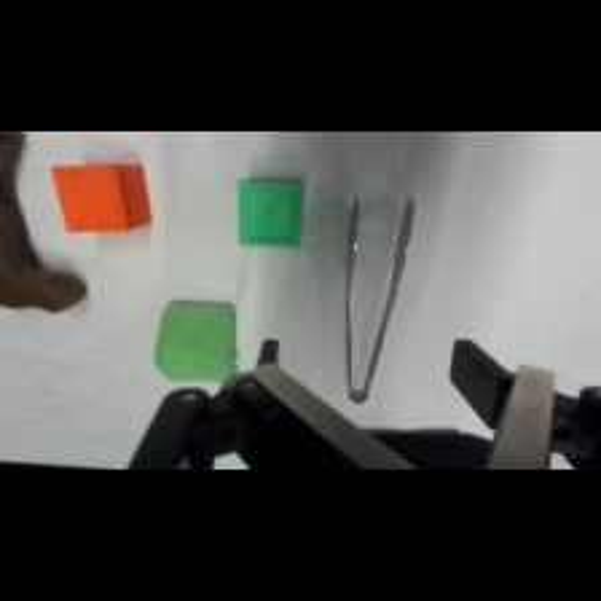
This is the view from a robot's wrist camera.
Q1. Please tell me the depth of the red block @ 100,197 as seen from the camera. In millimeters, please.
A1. Around 280 mm.

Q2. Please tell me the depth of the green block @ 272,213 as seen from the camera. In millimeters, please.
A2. Around 282 mm.

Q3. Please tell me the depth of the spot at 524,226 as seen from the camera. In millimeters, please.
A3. Around 328 mm.

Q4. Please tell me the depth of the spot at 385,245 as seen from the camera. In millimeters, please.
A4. Around 337 mm.

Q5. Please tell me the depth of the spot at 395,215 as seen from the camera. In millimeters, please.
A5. Around 327 mm.

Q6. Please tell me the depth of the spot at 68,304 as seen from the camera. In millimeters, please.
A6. Around 332 mm.

